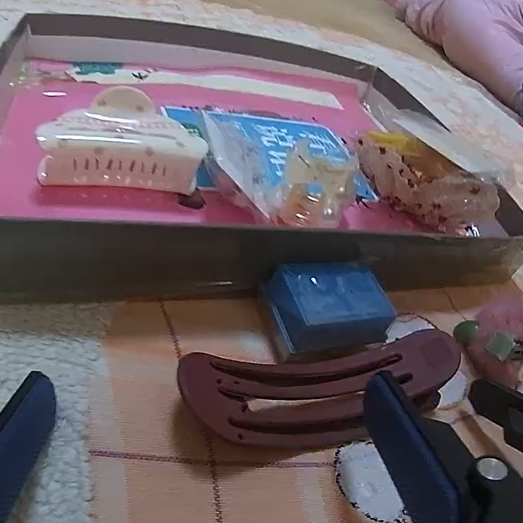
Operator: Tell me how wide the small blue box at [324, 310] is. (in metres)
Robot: 0.032 m wide.
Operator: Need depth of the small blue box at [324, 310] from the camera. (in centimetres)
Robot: Roughly 14.0 cm.
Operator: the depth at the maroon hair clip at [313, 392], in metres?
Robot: Somewhere near 0.133 m.
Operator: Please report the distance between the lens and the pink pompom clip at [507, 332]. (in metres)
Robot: Close to 0.150 m.
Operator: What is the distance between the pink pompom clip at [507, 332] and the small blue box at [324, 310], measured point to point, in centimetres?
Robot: Around 8.9 cm.
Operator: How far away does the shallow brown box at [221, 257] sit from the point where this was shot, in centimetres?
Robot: That's 14.6 cm.
